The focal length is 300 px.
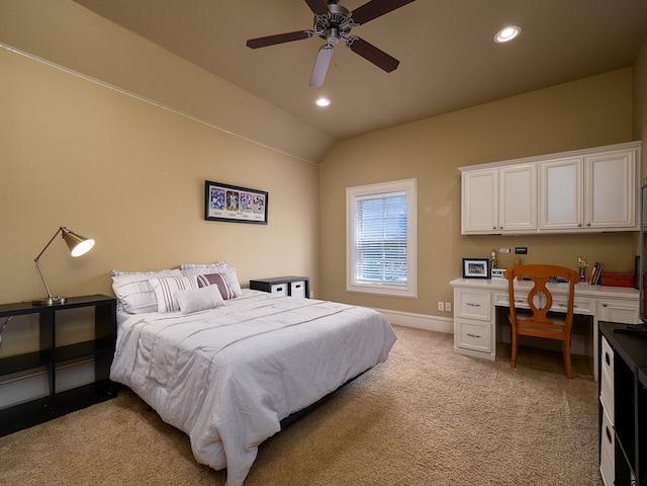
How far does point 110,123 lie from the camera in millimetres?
2875

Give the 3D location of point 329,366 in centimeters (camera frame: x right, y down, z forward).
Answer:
(4, 88, 215)

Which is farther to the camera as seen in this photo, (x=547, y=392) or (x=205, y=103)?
(x=205, y=103)

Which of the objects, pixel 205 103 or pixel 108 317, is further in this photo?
pixel 205 103

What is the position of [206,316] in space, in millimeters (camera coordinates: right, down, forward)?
(-961, 603, 2467)

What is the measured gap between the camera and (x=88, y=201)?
2727 millimetres

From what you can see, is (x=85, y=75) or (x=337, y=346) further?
(x=85, y=75)

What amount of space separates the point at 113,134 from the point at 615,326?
4.10m

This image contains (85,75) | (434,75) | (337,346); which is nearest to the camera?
(337,346)

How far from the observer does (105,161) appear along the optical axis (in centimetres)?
284

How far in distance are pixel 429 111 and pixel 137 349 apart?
13.9ft

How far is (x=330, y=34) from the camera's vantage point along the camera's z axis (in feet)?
6.93

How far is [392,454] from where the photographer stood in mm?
1771

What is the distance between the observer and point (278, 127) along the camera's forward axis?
4277 millimetres

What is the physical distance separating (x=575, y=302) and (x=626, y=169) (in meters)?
1.34

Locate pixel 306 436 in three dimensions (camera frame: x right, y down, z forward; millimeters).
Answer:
(-108, 1254, 1940)

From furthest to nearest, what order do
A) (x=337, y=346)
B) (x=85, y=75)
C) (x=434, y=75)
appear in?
(x=434, y=75), (x=85, y=75), (x=337, y=346)

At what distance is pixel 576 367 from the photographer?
2988 mm

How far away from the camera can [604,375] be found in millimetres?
1548

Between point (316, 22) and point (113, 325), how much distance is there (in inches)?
110

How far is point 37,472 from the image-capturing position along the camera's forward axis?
164 cm

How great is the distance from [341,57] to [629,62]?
2845 mm

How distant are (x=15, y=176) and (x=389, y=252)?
4.25m
